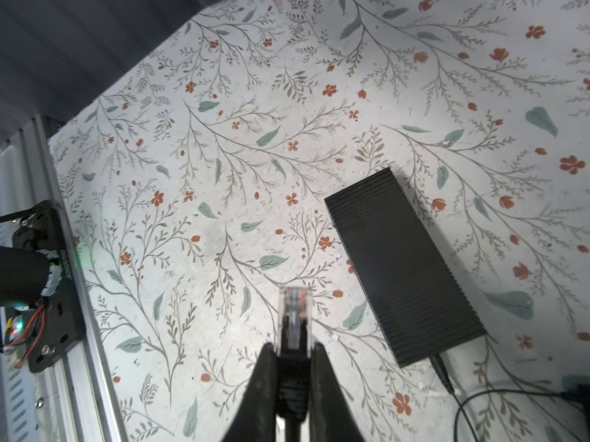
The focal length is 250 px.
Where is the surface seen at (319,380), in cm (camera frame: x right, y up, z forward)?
(0.7, -4.4, 7.5)

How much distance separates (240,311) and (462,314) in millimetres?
190

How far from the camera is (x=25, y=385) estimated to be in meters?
0.287

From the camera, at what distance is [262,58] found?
0.340 metres

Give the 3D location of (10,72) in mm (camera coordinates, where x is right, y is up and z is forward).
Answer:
(-450, 220, 384)

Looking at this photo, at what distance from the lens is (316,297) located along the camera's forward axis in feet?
0.773

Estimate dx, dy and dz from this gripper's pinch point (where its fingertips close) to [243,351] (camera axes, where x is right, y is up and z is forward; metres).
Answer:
(-0.048, -0.067, 0.144)

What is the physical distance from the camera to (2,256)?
269mm

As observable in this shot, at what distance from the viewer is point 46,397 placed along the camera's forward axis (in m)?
0.276

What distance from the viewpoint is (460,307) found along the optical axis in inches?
7.20

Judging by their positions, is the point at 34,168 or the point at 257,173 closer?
the point at 257,173

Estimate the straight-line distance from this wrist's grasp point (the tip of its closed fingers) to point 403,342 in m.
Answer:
0.127

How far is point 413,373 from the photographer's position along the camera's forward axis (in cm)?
20.1

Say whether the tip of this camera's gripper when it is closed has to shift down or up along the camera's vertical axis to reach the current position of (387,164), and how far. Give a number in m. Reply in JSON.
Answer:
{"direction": "up", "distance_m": 0.103}

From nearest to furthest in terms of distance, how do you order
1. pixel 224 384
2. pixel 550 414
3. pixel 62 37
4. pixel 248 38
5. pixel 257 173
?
pixel 550 414
pixel 224 384
pixel 257 173
pixel 248 38
pixel 62 37

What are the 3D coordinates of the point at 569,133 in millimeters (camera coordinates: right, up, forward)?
(243, 73, 220)

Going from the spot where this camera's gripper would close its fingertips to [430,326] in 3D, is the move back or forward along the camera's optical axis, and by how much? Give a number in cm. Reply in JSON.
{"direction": "forward", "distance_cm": 8.9}

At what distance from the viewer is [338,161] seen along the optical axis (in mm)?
269

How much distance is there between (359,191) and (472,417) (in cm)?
18.0

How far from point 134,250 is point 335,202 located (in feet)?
0.822

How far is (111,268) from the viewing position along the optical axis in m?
0.306

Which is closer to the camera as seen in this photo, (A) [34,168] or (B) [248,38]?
(B) [248,38]

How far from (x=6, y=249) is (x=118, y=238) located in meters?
0.107

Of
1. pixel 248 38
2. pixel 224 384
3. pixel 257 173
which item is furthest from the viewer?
pixel 248 38

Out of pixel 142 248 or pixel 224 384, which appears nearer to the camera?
pixel 224 384

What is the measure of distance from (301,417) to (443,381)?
15.3 centimetres

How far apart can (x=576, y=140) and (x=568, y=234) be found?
3.24 inches
